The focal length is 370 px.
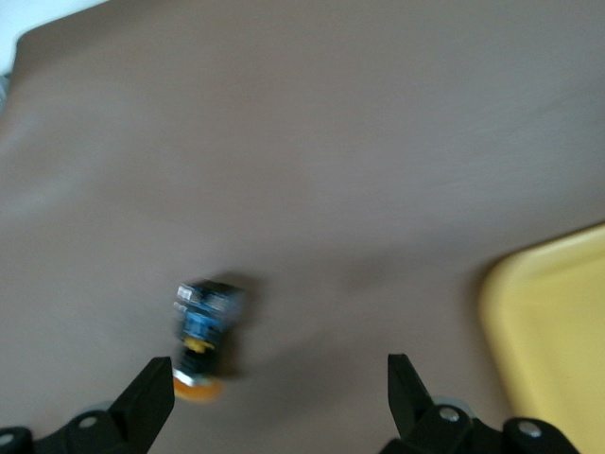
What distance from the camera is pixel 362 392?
0.874 feet

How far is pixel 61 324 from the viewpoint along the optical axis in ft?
0.99

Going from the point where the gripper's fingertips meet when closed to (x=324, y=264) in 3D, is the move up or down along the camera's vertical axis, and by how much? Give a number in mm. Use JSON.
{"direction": "up", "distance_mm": 33}

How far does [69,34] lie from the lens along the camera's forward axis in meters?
0.30

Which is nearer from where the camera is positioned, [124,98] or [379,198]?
[379,198]

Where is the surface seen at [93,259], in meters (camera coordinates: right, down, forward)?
(-0.173, 0.025, 0.298)

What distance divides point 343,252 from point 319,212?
0.111 feet

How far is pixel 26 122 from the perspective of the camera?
302 millimetres

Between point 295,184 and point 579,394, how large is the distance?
0.793 feet

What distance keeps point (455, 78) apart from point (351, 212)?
0.391ft

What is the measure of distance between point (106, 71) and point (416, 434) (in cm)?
33.1

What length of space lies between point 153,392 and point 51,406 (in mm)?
250

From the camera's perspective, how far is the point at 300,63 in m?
0.27

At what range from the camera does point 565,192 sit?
0.804 feet

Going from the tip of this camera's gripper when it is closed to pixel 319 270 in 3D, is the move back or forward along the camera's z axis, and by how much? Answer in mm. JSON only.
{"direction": "forward", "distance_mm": 107}

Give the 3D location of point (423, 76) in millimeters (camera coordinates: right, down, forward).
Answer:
(84, -109, 259)

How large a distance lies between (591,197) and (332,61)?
0.662 feet

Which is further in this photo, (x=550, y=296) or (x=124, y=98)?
(x=124, y=98)

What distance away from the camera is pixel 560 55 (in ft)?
0.81

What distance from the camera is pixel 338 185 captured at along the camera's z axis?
269 mm

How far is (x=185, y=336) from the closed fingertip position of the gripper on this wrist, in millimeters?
109

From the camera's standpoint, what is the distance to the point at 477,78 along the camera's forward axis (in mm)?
254

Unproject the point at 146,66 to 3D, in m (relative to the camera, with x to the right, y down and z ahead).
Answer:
(-0.127, -0.130, 0.290)

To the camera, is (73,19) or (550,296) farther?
(73,19)

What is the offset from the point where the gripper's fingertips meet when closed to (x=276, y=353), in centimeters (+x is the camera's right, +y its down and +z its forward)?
(-1.1, 3.4, 11.2)
